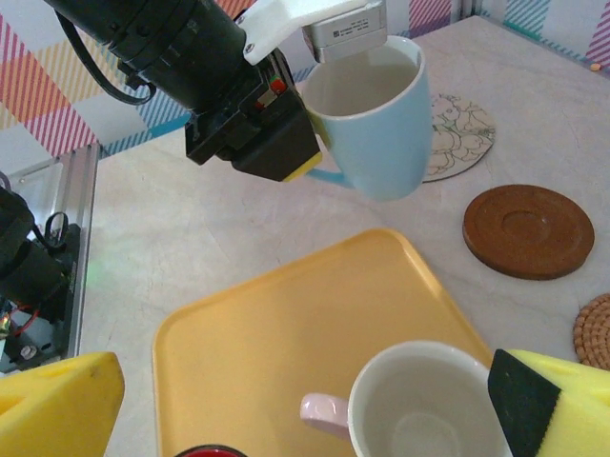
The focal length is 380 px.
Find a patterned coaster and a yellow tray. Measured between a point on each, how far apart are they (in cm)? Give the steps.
Patterned coaster: pixel (464, 133), depth ≈ 46.5 cm
Yellow tray: pixel (287, 325), depth ≈ 35.2 cm
Difference in the image plane ≈ 30.2 cm
Depth difference = 46.5 - 35.2 = 11.3 cm
Straight-line distance = sqrt(difference in the image plane^2 + depth difference^2) = sqrt(30.2^2 + 11.3^2) = 32.2 cm
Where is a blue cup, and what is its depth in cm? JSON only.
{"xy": [374, 125], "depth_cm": 22.9}
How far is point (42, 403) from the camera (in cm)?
6.7
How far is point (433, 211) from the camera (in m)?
0.402
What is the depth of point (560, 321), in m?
0.302
